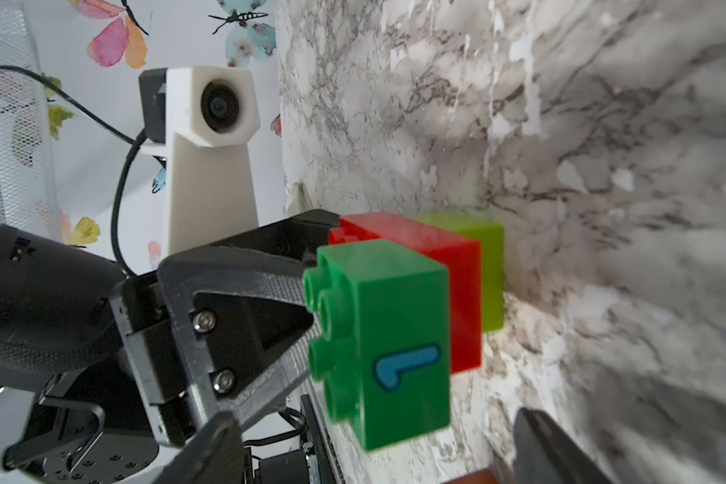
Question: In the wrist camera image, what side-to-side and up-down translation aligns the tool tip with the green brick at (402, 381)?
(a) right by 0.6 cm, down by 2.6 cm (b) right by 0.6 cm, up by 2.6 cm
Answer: b

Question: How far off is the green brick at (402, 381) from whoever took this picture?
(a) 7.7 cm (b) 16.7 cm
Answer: a

